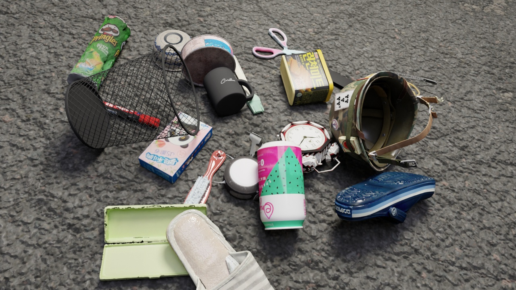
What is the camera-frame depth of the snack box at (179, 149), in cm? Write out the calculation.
Edge pixels: (200, 121), (157, 175)
Actual size across the line of sight ≈ 15.1 cm
Size in the image = sqrt((200 - 157)^2 + (175 - 121)^2) = 69 px
Focal length ≈ 370 px
Distance from the camera = focal length * actual size / size in the image = 370 * 15.1 / 69 = 81.0 cm
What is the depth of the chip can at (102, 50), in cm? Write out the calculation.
Edge pixels: (113, 15), (69, 84)
Actual size across the line of sight ≈ 20.1 cm
Size in the image = sqrt((113 - 69)^2 + (84 - 15)^2) = 82 px
Distance from the camera = focal length * actual size / size in the image = 370 * 20.1 / 82 = 90.7 cm
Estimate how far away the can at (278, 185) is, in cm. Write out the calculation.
Edge pixels: (278, 141), (282, 229)
Actual size across the line of sight ≈ 17.4 cm
Size in the image = sqrt((282 - 278)^2 + (229 - 141)^2) = 88 px
Distance from the camera = focal length * actual size / size in the image = 370 * 17.4 / 88 = 73.2 cm
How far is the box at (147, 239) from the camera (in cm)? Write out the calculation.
Edge pixels: (104, 213), (206, 213)
Actual size across the line of sight ≈ 18.7 cm
Size in the image = 206 - 104 = 102 px
Distance from the camera = focal length * actual size / size in the image = 370 * 18.7 / 102 = 67.8 cm
